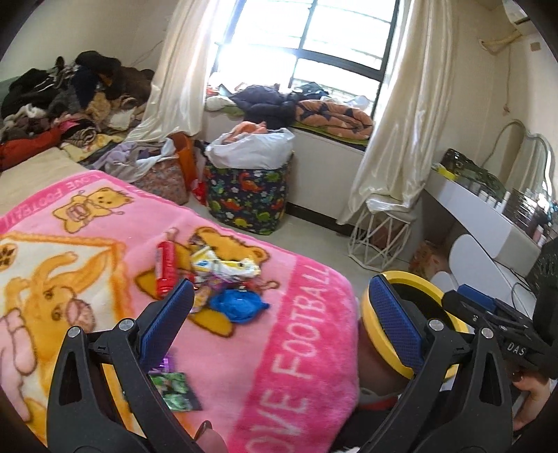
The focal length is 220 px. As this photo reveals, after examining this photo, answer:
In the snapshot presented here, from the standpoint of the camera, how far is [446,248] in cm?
109.4

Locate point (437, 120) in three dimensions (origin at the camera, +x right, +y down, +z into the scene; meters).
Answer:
(0.965, -0.618, 0.932)

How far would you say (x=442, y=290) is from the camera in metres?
0.680

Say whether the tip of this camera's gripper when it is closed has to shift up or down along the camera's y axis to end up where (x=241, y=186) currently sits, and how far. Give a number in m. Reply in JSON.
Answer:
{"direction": "up", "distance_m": 0.227}

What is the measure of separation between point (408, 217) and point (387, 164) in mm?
369

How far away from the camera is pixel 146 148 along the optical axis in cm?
107.5

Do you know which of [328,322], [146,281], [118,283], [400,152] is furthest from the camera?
[400,152]

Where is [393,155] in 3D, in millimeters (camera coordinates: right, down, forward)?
(712, -410, 1155)

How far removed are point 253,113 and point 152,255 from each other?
133.1cm

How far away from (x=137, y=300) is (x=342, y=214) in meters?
1.313

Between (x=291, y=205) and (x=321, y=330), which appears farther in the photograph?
(x=291, y=205)

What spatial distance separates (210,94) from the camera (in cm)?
149.8

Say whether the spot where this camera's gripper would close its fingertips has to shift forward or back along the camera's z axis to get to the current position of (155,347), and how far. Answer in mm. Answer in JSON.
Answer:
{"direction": "back", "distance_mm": 68}

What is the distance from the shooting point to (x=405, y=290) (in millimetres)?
411

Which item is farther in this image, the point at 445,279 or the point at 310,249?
the point at 310,249

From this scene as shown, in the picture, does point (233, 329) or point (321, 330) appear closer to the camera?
point (233, 329)

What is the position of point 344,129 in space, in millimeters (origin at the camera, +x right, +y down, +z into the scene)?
(440, -619, 1298)

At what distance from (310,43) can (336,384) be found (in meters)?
2.517

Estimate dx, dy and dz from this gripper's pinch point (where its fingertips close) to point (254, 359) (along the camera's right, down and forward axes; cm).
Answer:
(-2.9, 13.3, 9.2)

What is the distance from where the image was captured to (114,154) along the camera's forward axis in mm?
984

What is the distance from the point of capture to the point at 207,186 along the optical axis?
4.220ft

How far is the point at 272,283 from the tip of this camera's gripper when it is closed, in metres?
0.232

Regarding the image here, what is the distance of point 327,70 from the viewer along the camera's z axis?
5.714 feet

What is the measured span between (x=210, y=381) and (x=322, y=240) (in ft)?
4.408

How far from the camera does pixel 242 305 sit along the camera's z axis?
264 millimetres

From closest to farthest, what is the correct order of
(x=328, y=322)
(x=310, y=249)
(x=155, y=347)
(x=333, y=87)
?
(x=155, y=347), (x=328, y=322), (x=310, y=249), (x=333, y=87)

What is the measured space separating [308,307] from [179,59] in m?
1.768
